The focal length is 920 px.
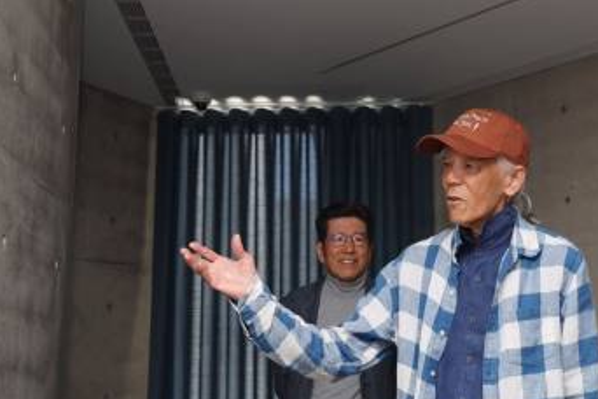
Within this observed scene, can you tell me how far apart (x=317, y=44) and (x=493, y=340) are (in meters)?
2.68

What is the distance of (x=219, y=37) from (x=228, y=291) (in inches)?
103

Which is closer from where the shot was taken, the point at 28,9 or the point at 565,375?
the point at 565,375

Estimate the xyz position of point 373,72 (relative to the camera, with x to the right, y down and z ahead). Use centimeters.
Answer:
(37, -62, 453)

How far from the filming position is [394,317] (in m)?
1.86

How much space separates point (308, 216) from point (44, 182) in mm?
2245

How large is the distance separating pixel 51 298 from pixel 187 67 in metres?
1.82

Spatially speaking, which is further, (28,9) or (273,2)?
(273,2)

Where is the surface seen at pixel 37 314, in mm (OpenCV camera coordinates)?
(-773, 342, 2827)

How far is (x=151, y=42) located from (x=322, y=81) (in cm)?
92

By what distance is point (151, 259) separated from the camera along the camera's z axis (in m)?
5.05

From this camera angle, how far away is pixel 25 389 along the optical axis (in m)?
2.69

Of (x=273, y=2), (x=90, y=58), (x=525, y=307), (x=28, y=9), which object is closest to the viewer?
(x=525, y=307)

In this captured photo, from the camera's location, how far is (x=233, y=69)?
178 inches

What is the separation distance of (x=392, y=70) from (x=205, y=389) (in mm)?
1869

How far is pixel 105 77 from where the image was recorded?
4.70 meters

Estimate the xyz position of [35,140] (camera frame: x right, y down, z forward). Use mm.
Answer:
(-763, -171, 2779)

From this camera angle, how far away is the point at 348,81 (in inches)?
184

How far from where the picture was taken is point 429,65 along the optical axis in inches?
174

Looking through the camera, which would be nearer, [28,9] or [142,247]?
[28,9]

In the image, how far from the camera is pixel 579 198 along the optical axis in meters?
4.19

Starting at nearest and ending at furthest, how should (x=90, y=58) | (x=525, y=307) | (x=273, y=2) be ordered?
(x=525, y=307)
(x=273, y=2)
(x=90, y=58)

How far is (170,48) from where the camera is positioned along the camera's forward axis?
14.0 ft
